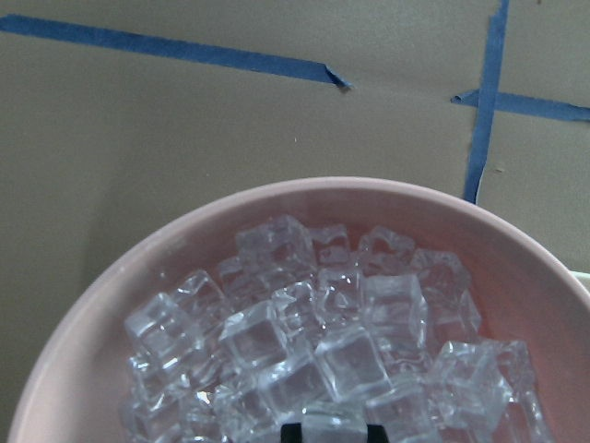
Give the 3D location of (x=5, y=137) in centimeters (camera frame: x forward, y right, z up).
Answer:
(23.2, -15.9, 4.5)

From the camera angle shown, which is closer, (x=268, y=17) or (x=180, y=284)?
(x=180, y=284)

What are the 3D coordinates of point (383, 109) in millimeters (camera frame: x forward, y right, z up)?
(237, 48, 62)

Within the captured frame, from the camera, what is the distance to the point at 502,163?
0.24m

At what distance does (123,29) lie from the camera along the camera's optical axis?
234mm

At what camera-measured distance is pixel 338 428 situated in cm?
14.0

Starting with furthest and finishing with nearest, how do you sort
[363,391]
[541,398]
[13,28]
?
[13,28], [541,398], [363,391]

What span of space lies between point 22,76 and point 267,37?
0.446 ft

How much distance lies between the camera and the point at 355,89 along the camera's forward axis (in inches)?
9.32

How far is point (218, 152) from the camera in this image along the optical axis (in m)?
0.23

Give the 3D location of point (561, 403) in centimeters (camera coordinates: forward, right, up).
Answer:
(17.8, 11.2, -7.7)

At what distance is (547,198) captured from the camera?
0.24 m

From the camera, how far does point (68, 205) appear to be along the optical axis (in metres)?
0.23

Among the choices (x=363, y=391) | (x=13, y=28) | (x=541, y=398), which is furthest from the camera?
(x=13, y=28)

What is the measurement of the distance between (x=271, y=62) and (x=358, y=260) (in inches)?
4.81

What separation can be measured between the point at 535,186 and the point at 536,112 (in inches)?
1.66

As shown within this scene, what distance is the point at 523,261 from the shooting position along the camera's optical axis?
0.19 meters

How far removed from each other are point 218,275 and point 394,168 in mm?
115

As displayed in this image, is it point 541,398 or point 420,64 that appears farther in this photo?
point 420,64

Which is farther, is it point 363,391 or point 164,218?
point 164,218

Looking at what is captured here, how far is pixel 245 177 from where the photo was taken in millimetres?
235

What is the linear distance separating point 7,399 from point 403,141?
0.26 meters
